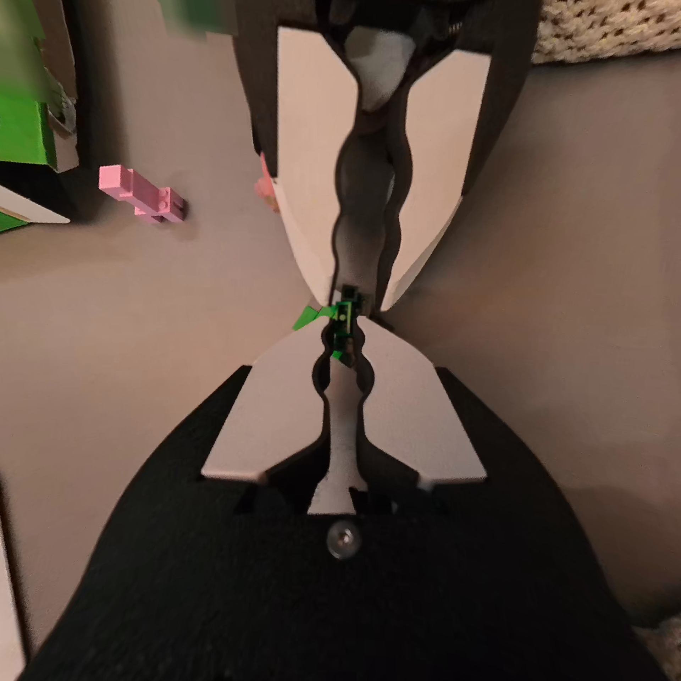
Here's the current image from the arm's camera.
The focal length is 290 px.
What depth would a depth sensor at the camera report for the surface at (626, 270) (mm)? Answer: 158
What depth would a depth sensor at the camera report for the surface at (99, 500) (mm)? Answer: 186
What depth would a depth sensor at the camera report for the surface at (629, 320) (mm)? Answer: 156
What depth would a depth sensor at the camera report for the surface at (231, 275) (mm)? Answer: 185
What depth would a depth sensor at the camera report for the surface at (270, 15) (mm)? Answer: 85
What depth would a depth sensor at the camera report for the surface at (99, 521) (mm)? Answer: 185
